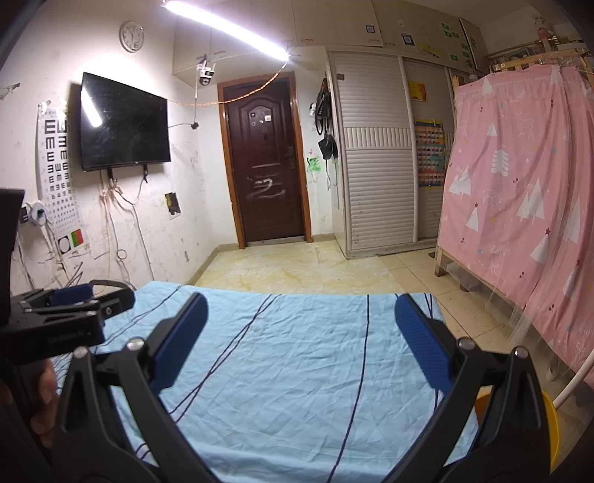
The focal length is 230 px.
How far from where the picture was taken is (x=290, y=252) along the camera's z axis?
2453mm

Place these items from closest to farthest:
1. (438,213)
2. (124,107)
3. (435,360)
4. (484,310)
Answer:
(435,360) → (124,107) → (484,310) → (438,213)

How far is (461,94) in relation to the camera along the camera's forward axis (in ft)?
3.741

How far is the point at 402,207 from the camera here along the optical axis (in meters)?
2.017

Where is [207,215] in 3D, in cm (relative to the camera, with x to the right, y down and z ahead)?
(-108.2, -22.0, 250.6)

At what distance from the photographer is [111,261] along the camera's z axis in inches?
36.47

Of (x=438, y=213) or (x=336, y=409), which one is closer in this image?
(x=336, y=409)

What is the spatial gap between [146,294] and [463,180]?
1747 millimetres

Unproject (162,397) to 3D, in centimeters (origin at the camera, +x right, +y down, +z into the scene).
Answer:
(-15.5, 18.2, 17.1)

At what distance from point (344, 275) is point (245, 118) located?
6.604 feet

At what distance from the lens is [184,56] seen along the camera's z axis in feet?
4.757

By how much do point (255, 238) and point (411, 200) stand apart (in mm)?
1828

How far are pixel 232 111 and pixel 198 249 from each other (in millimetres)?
1610

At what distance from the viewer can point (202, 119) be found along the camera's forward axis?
87.43 inches

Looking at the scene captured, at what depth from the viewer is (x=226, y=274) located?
6.961 ft

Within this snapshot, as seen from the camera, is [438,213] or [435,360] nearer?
[435,360]

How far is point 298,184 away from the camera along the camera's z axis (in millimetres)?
2596

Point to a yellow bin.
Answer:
(549, 419)
